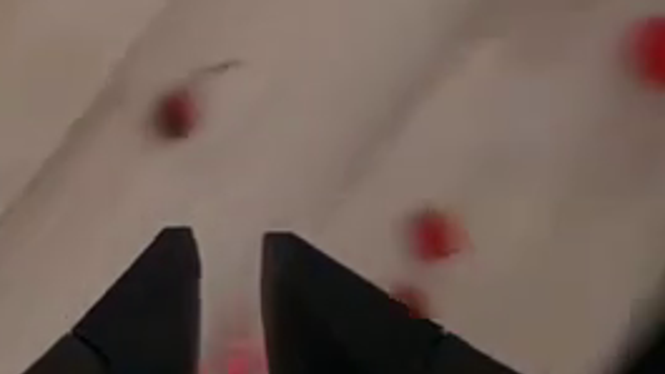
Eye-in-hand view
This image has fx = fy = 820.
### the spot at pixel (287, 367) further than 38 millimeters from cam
Yes

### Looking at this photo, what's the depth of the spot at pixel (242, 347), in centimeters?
About 43.2 centimeters

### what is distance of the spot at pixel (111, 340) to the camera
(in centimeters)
About 7.1 centimeters

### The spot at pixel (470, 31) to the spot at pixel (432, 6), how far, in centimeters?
About 2.6 centimeters

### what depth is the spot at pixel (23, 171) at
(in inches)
About 14.6 inches

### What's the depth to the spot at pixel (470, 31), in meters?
About 0.457 meters

